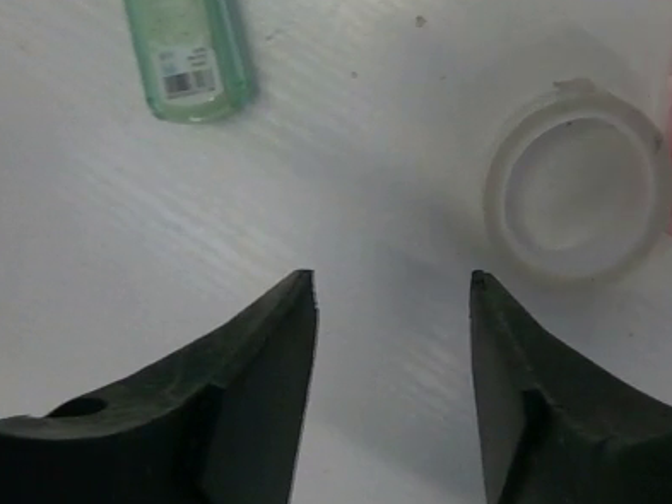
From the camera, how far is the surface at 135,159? approx. 0.198 m
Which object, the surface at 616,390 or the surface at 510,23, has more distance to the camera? the surface at 510,23
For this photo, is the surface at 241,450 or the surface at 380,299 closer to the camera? the surface at 241,450
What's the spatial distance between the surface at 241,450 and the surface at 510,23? approx. 0.130 m
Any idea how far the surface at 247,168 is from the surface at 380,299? approx. 0.054 m
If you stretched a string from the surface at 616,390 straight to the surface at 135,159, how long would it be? approx. 0.155 m
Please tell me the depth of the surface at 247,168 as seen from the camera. approx. 0.194 m
